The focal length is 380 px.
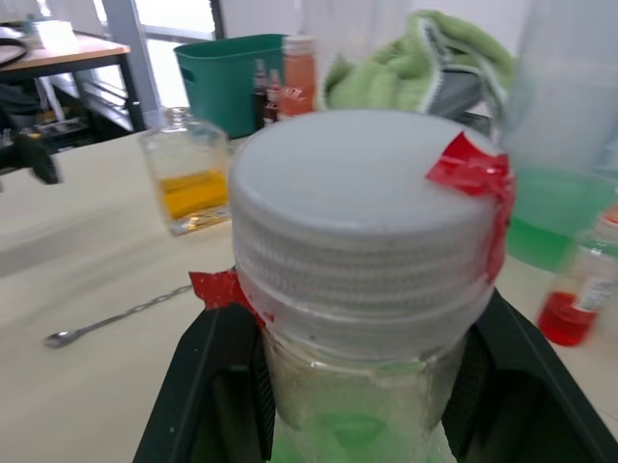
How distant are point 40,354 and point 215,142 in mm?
280

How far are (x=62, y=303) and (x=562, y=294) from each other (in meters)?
0.447

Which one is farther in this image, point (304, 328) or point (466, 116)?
point (466, 116)

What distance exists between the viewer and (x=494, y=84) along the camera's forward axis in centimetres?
45.8

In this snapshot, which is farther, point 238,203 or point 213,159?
point 213,159

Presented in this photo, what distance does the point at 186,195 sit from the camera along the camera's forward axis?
45.4 cm

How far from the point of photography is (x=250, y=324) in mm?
62

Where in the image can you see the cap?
(362, 207)

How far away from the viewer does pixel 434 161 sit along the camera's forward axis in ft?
0.200

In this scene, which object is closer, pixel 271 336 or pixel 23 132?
pixel 271 336

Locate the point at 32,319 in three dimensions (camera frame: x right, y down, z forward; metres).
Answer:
(-0.259, 0.087, 0.352)

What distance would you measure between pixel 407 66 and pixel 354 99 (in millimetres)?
73

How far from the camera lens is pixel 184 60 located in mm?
651

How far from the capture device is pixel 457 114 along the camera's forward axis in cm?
48.5

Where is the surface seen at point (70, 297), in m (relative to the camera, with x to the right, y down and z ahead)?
(-0.237, 0.071, 0.376)

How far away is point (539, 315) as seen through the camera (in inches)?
12.53

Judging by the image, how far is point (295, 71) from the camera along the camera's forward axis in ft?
1.640

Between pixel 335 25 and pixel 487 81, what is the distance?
0.744 feet
